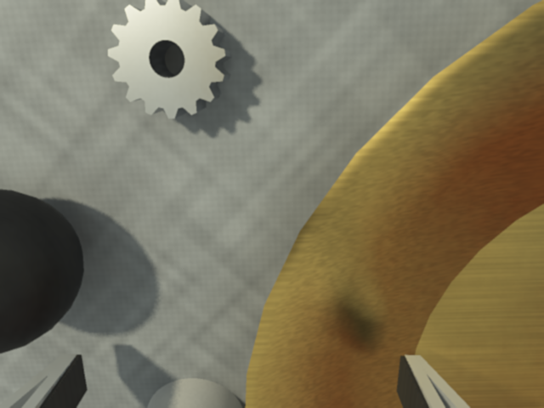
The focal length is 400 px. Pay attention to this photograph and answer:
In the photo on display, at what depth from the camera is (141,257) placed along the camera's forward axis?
12.8 centimetres

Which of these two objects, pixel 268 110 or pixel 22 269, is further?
pixel 268 110

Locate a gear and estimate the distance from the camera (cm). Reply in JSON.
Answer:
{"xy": [152, 49], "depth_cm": 9.6}

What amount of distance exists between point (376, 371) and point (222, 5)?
0.119 m

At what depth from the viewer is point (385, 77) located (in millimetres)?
109

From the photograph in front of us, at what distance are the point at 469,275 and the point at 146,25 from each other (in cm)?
11.5

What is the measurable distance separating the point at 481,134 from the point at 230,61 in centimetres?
6.7

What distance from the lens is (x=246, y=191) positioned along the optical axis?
0.395ft

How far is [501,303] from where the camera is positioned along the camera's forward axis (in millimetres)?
127

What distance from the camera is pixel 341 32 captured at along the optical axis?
0.106 m

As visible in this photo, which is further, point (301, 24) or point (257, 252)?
point (257, 252)

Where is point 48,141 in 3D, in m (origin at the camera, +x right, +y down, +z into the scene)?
(-0.065, -0.018, 0.116)

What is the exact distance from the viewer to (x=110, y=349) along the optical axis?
0.457ft

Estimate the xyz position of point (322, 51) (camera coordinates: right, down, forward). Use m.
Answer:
(0.014, -0.041, 0.108)

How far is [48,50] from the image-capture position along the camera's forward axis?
108 millimetres

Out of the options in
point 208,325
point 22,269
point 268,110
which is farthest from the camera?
point 208,325

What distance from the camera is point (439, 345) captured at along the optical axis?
13.2cm

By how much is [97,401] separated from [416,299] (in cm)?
11.9
